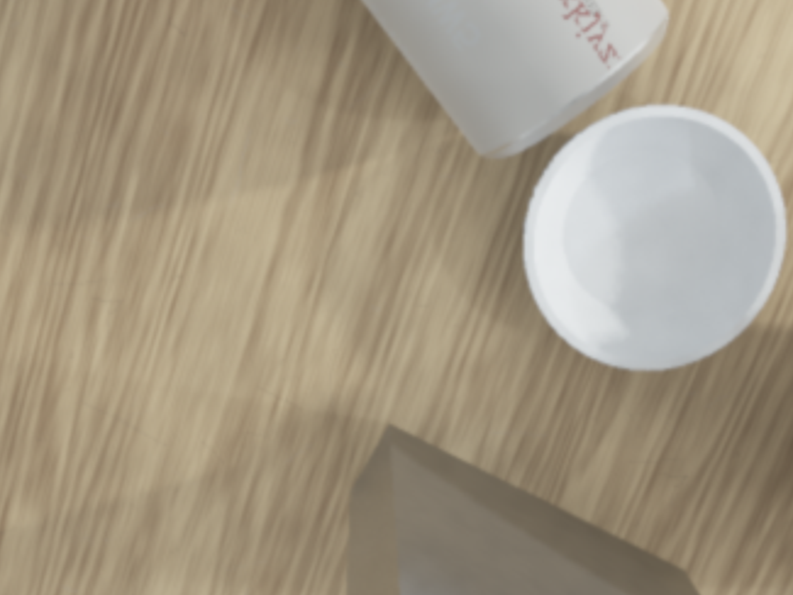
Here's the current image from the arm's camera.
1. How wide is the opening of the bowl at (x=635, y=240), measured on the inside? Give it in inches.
Approximately 3.4 inches
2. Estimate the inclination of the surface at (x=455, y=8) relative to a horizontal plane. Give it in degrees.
Approximately 30°
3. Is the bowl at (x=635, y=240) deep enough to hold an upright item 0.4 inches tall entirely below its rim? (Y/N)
Y
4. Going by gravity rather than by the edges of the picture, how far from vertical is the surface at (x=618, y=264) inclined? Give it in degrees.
Approximately 90°
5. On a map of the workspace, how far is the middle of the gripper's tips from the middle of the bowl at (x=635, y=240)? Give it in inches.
Approximately 3.4 inches
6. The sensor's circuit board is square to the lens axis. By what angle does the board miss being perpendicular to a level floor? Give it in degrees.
Approximately 77°
